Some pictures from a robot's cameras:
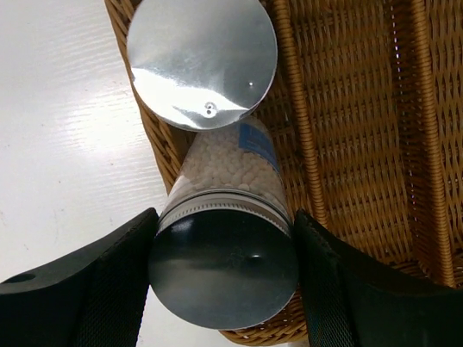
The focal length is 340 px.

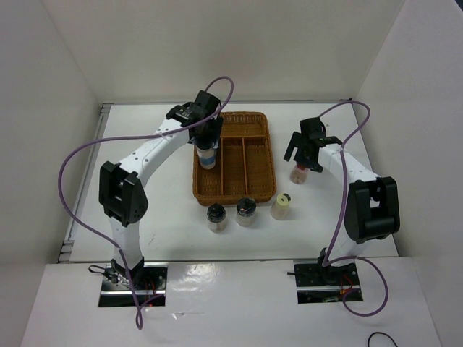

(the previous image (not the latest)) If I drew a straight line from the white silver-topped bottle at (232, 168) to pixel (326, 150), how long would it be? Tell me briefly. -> approx 15.8 cm
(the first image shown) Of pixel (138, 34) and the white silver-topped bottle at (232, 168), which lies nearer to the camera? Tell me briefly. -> Pixel (138, 34).
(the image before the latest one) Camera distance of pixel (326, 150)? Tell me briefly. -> Close to 28.3 cm.
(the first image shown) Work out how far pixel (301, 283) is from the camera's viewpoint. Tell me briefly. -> Approximately 12.7 cm.
